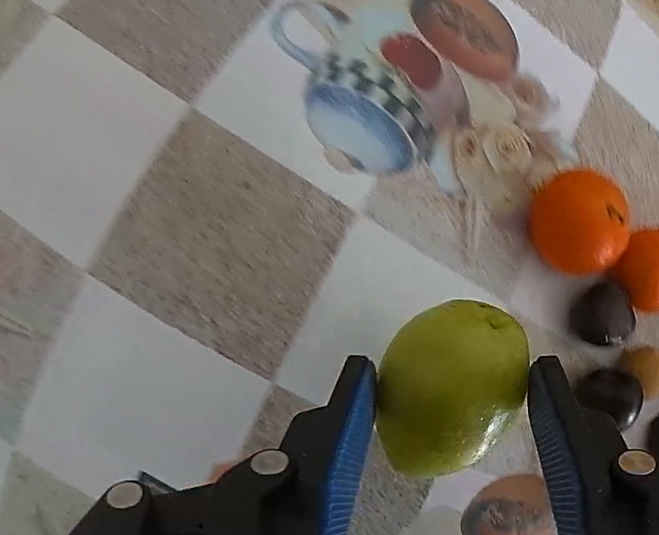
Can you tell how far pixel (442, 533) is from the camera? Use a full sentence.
The camera is separated from pixel (442, 533) by 160mm.

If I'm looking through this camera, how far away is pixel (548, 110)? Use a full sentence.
The range from the camera to pixel (548, 110) is 188mm.

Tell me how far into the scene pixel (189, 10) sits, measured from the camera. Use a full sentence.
The estimated depth of pixel (189, 10) from the camera is 152mm.

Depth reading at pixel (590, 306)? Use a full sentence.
In this image, the depth of pixel (590, 306) is roughly 169mm.

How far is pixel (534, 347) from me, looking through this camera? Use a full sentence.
Looking through the camera, pixel (534, 347) is about 176mm away.

